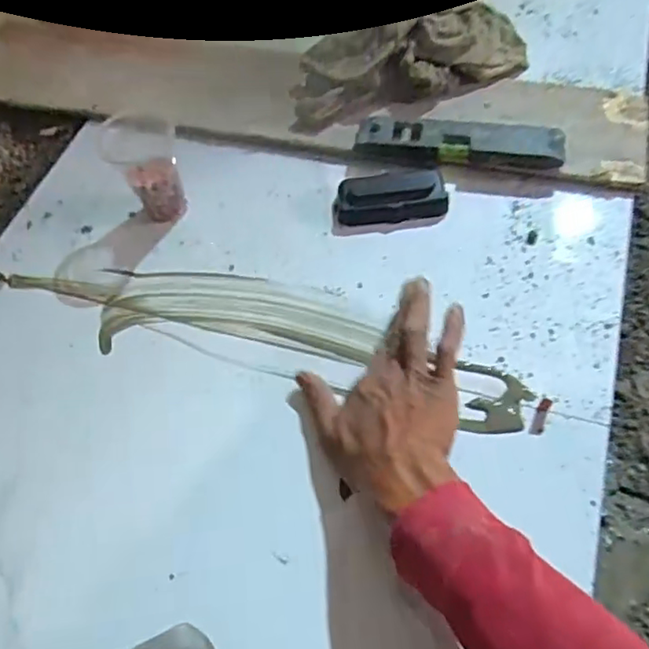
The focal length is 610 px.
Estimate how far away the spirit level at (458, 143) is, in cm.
61.9
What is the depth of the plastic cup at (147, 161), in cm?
59.2
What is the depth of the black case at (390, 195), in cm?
60.0
